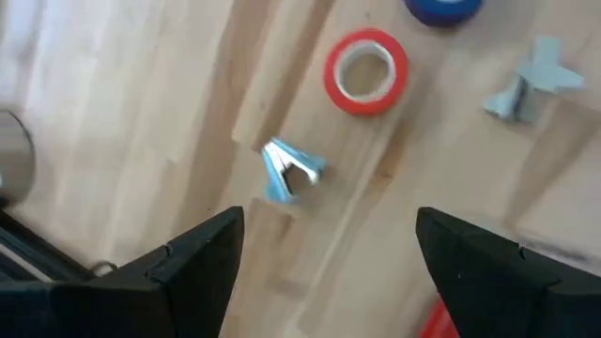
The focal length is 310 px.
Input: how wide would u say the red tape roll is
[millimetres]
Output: 63 mm
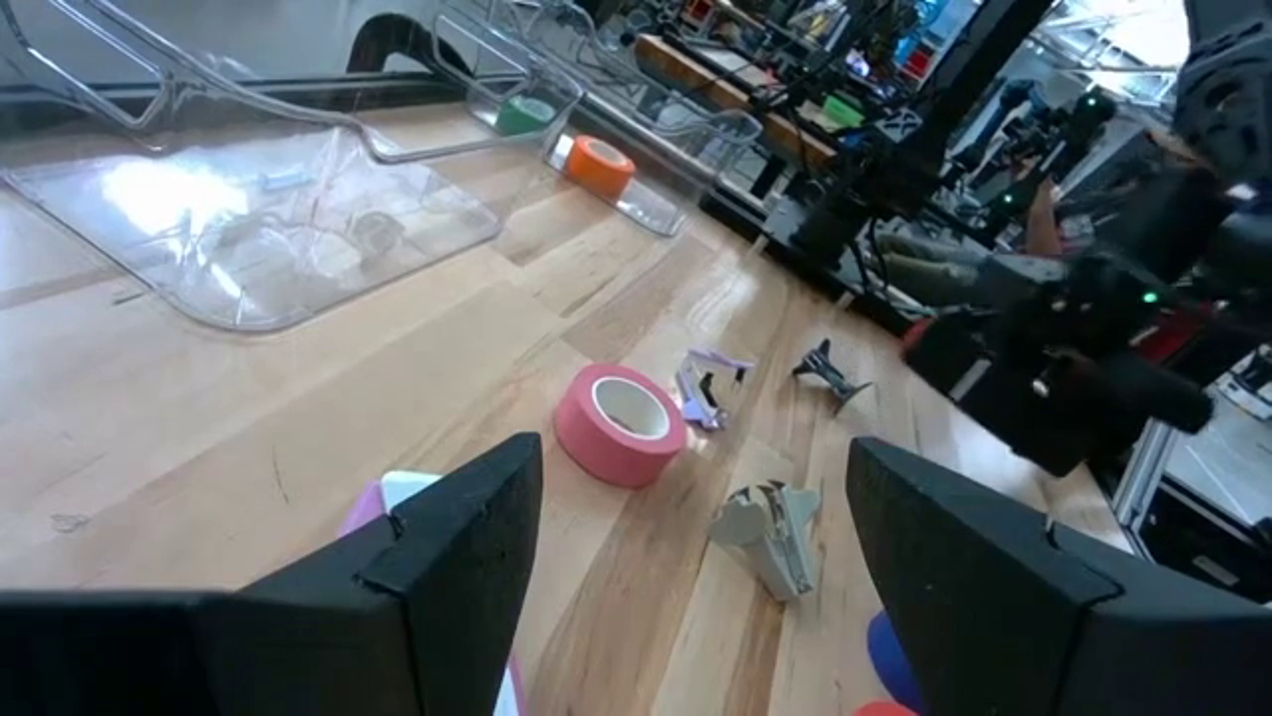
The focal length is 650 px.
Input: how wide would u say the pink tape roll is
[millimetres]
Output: 59 mm
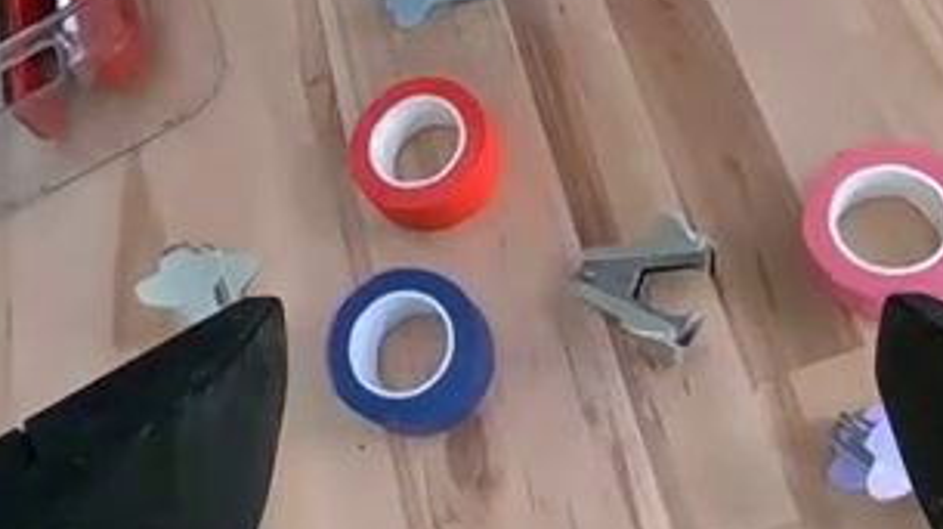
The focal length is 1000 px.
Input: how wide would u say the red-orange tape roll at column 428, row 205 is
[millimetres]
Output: 64 mm
